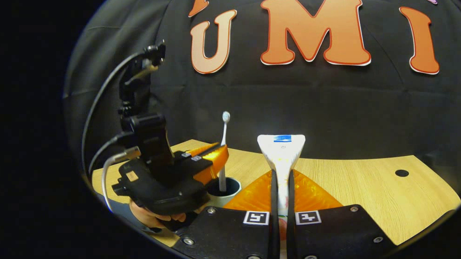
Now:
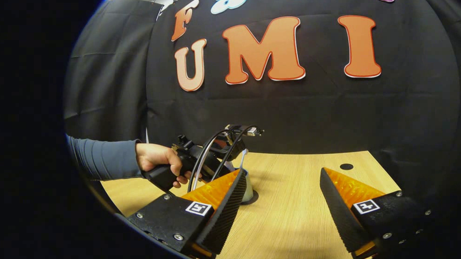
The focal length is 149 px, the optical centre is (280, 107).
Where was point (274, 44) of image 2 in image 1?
[332, 20]
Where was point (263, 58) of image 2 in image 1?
[319, 35]
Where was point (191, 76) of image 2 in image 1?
[210, 55]
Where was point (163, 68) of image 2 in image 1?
[174, 47]
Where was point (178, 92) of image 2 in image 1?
[191, 75]
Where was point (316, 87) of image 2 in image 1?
[379, 78]
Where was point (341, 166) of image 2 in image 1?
[396, 172]
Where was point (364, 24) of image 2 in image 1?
[422, 18]
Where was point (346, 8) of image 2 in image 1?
[402, 0]
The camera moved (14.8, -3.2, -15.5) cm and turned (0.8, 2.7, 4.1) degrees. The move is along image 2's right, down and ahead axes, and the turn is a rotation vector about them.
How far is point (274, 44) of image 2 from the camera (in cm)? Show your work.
Same point in image 1: (332, 20)
Lens distortion: too large to triangulate
Depth by eye ≈ 53.6 cm
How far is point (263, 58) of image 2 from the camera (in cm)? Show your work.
Same point in image 1: (319, 35)
Lens distortion: too large to triangulate
Depth by eye ≈ 56.3 cm
